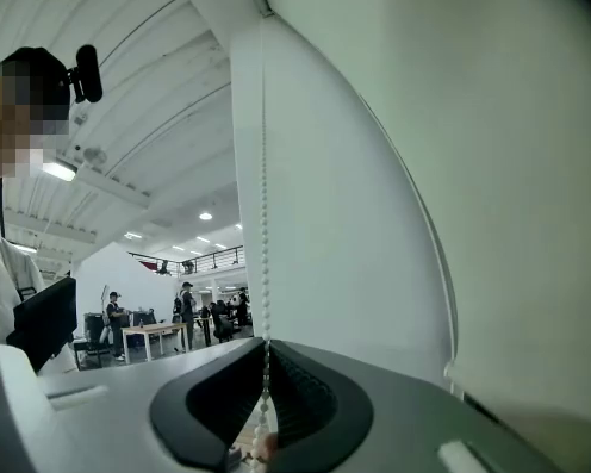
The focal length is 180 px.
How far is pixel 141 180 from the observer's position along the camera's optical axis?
61.19 inches

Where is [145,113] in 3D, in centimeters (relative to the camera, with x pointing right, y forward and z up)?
(-110.4, 98.5, 100.1)

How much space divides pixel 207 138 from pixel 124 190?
1.180m

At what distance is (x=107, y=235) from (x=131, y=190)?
3.552 ft

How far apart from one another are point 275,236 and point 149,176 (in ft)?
7.111

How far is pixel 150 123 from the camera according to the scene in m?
1.072

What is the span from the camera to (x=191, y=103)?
1.074m

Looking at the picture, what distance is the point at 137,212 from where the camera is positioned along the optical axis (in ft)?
5.862

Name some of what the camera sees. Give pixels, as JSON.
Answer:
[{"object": "bead chain", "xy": [263, 254]}]

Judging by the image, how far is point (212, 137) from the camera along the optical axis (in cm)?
143.2

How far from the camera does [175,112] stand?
3.582 feet

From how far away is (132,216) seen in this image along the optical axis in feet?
5.884

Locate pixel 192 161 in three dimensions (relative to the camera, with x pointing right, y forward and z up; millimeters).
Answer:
(-1017, 1601, 791)

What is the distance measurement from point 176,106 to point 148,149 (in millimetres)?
540

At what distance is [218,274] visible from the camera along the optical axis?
4007 millimetres
